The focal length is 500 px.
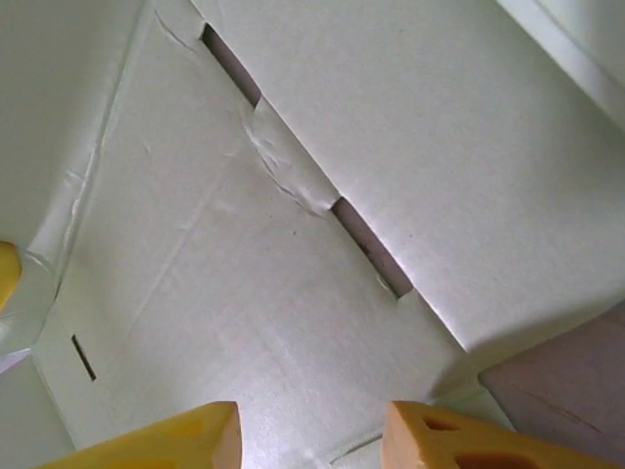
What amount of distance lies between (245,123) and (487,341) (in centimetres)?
6.1

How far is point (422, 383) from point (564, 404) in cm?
2.3

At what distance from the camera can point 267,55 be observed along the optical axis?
0.306ft

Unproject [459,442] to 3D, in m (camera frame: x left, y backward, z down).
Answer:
(-0.021, -0.072, 0.030)

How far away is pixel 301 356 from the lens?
0.107m

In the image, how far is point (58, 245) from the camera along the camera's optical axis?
6.81 inches

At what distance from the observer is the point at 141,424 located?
0.169m

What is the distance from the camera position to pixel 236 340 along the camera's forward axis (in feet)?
0.397

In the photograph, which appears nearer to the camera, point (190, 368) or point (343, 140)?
point (343, 140)

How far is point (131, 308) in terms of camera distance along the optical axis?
154 mm

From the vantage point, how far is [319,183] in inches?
3.64

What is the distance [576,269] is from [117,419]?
0.171 m

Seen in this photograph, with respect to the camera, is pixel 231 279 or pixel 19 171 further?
pixel 19 171

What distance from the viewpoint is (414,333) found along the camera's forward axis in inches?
3.41

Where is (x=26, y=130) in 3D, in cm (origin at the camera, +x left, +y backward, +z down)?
(7.7, -13.3, -2.8)

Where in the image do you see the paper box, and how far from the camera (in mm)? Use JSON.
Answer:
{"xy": [274, 276], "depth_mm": 107}

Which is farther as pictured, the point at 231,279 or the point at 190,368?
the point at 190,368
